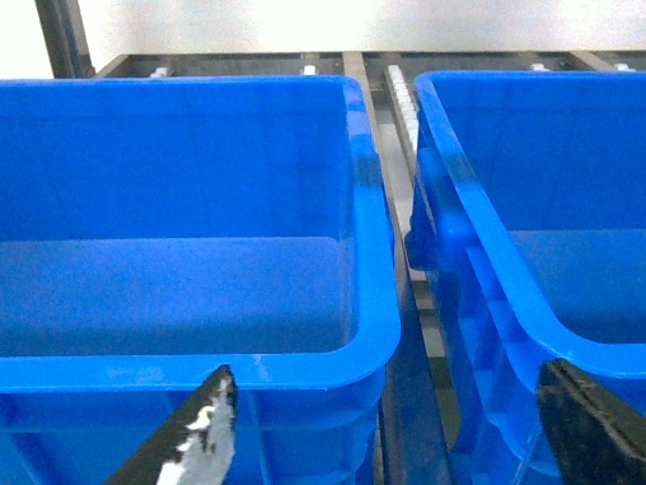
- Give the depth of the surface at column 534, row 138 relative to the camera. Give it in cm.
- ~45.0 centimeters
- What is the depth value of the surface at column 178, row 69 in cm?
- ~102.0 centimeters
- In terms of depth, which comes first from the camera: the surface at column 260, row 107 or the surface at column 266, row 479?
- the surface at column 266, row 479
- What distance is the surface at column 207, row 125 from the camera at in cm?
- ~44.4 centimeters
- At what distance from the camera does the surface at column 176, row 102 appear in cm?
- ~43.4 centimeters
